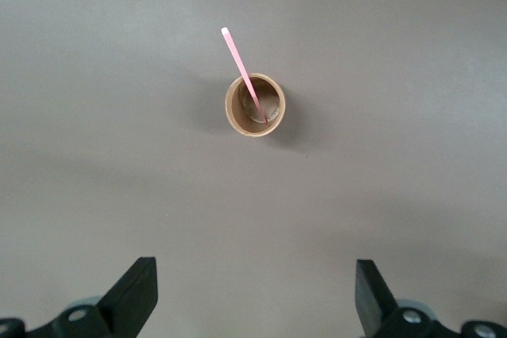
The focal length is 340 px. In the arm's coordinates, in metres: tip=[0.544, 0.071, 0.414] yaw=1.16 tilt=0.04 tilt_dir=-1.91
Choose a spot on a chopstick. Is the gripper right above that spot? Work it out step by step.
Chopstick: at (241, 66)
Where the gripper would land: (283, 149)
Error right in the image ≈ -0.045 m
Error up in the image ≈ 0.124 m
Image right, in the arm's axes = (cos(yaw), sin(yaw)) = (cos(1.16), sin(1.16)) = (0.399, 0.917)
Image up, in the arm's axes = (-sin(yaw), cos(yaw)) = (-0.917, 0.399)
Move = error right × image right + error up × image up = -0.045 × (0.399, 0.917) + 0.124 × (-0.917, 0.399) = (-0.132, 0.008) m
New position = tip + move = (0.544, 0.071) + (-0.132, 0.008) = (0.412, 0.079) m
Length of the move = √((-0.132)² + 0.008²) = 0.132 m
Lined up (within 0.02 m)? 0.132 ≥ 0.02, so no
